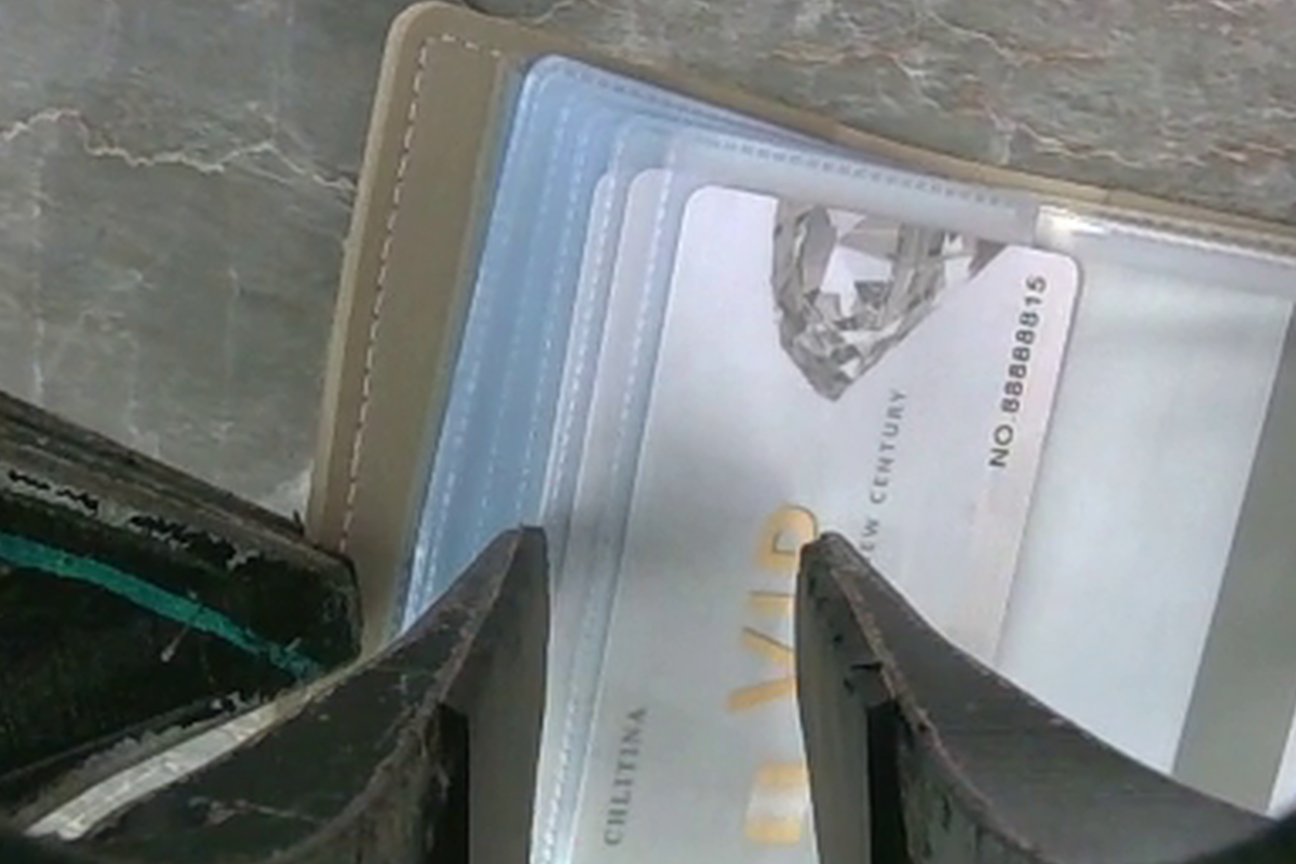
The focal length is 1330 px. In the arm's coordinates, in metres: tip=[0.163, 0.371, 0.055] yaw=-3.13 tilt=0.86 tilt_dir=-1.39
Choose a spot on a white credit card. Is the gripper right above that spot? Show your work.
White credit card: pixel (852, 369)
Going straight down, the gripper lands at: (688, 549)
Gap right in the picture ≈ 0.019 m
Gap up in the picture ≈ 0.022 m
Picture right, in the arm's axes = (cos(yaw), sin(yaw)) = (cos(-3.13), sin(-3.13)) = (-1.000, -0.012)
Picture up, in the arm's axes = (-sin(yaw), cos(yaw)) = (0.012, -1.000)
Move = gap right · picture right + gap up · picture up = 0.019 · (-1.000, -0.012) + 0.022 · (0.012, -1.000) = (-0.019, -0.022) m
New position = tip + move = (0.163, 0.371) + (-0.019, -0.022) = (0.144, 0.349) m
Distance to move = √((-0.019)² + (-0.022)²) = 0.029 m
Lined up (within 0.02 m)? 0.029 ≥ 0.02, so no
